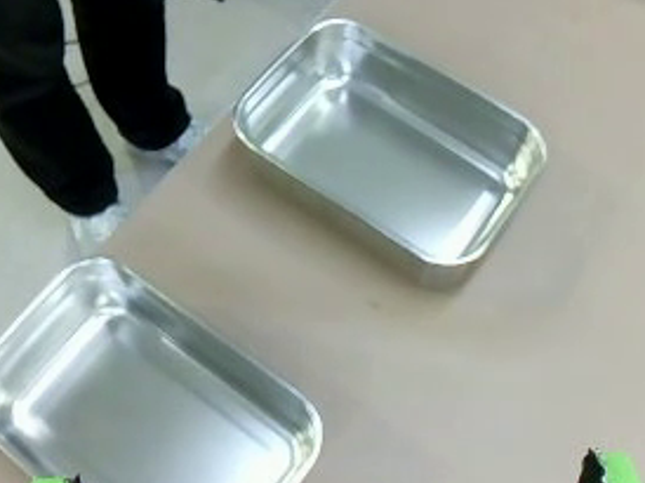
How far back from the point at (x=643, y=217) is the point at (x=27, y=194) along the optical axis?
40.8 inches more distance.
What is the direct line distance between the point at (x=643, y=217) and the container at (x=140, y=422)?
Best guess: 14.7 inches.
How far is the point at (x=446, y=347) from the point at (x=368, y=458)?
Somewhere around 3.4 inches.
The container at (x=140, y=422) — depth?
Close to 19.9 inches.
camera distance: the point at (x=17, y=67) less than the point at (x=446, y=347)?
no
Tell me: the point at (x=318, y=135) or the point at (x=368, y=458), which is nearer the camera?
The point at (x=368, y=458) is closer.
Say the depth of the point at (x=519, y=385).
About 20.8 inches from the camera.
